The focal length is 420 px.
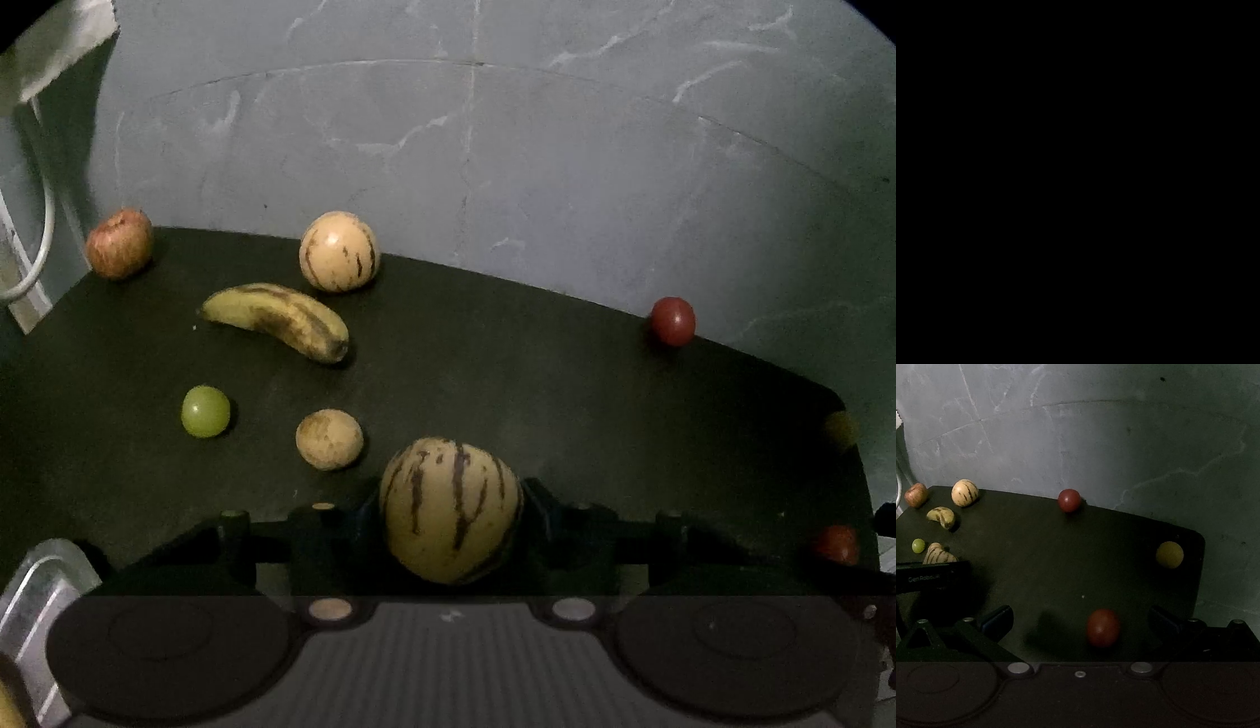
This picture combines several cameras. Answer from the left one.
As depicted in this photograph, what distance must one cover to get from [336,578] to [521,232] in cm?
23.9

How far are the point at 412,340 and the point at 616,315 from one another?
13.8cm

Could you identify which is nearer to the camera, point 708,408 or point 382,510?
point 382,510

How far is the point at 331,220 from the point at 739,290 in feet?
0.887

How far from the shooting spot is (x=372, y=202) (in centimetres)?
27.1

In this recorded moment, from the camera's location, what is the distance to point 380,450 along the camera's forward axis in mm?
191

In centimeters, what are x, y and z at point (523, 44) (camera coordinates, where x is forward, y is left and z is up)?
(16.4, -3.7, 18.5)

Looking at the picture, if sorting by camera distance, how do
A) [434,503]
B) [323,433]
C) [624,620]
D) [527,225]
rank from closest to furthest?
1. [624,620]
2. [434,503]
3. [323,433]
4. [527,225]

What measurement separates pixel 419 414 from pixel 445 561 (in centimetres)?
9.4

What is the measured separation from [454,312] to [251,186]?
207 millimetres

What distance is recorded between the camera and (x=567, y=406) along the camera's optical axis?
21.3cm

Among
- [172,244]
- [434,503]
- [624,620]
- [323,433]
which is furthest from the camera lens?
[172,244]

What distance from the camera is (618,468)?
19.0 cm

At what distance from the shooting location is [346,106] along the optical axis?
0.219 meters

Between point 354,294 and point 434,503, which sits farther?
point 354,294

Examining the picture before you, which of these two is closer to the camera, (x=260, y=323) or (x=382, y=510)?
(x=382, y=510)

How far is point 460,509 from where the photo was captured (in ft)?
0.393

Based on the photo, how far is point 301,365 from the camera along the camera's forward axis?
22.2 cm

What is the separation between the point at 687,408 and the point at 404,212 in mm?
225

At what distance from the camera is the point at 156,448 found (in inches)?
7.05

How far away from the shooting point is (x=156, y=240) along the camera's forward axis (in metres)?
0.321

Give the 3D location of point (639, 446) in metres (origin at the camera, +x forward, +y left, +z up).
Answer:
(0.198, -0.095, -0.030)

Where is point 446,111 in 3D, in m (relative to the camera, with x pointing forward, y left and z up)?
(0.209, 0.005, 0.164)
